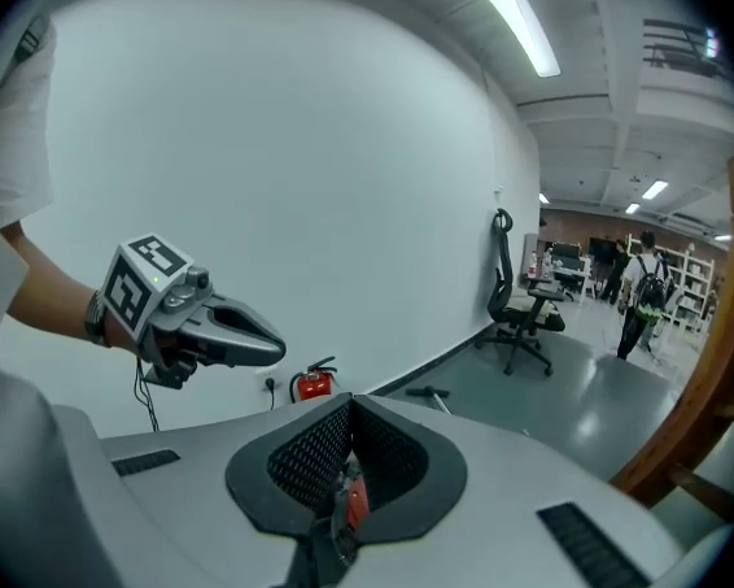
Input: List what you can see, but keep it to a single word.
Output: Chair
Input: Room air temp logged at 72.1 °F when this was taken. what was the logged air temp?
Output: The logged air temperature was 72.1 °F.
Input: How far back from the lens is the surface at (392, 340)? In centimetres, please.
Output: 100.6
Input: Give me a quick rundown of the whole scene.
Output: It's an indoor workspace with a big blank white wall and a grey-green floor. Someone on the left is holding a gripper with square black-and-white markers on it, and another gripper's jaws are in the foreground. An office chair sits by the wall, with people and shelves further back on the right.
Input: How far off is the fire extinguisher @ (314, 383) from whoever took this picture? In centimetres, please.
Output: 65.7
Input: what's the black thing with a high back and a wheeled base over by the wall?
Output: An office chair
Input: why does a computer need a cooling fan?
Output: It moves heat away from parts like the processor so they don't overheat.
